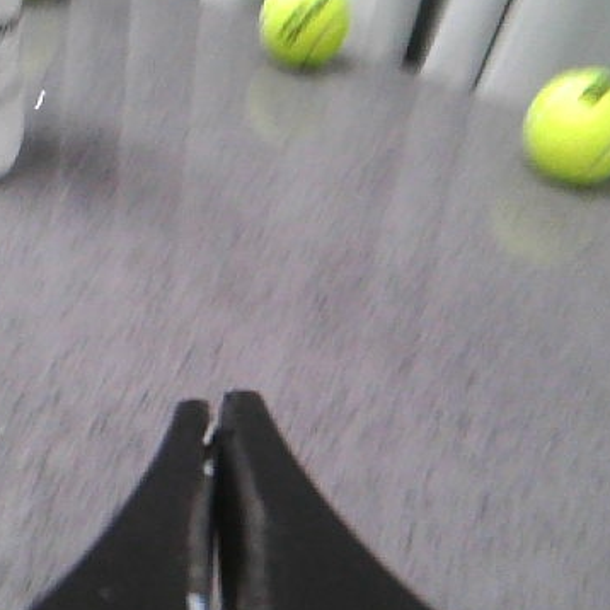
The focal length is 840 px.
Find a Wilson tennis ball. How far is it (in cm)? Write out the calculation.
Position in the image: (581, 126)
Endpoints: (581, 69), (581, 184)
Size in the image = 184 - 69 = 115 px
Real size ≈ 7.3 cm
Depth = focal length × real size / size in the image = 840 × 7.3 / 115 = 53.3 cm
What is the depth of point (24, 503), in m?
0.280
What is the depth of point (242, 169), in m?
0.497
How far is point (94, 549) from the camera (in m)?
0.077
